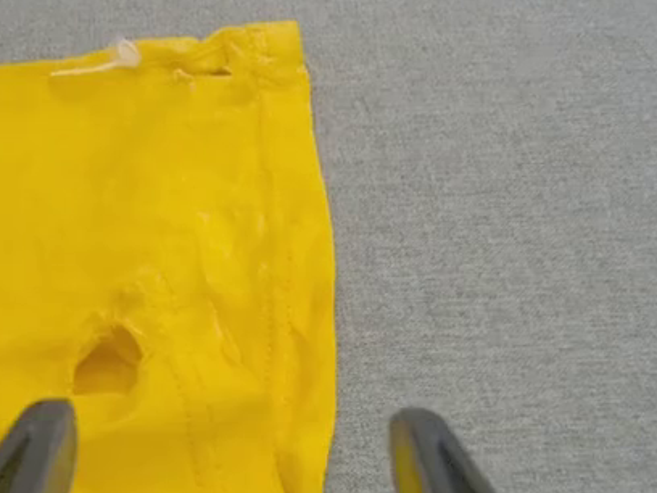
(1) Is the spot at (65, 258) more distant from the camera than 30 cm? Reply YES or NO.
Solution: NO
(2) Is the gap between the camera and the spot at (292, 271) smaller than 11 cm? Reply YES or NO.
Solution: NO
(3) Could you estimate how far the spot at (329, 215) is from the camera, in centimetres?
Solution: Its depth is about 23.3 cm.
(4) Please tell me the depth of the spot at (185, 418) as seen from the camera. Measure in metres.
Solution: Looks like 0.174 m.
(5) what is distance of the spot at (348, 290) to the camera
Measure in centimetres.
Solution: Close to 21.4 cm.
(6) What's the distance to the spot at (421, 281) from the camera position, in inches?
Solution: The camera is 8.6 in from the spot at (421, 281).
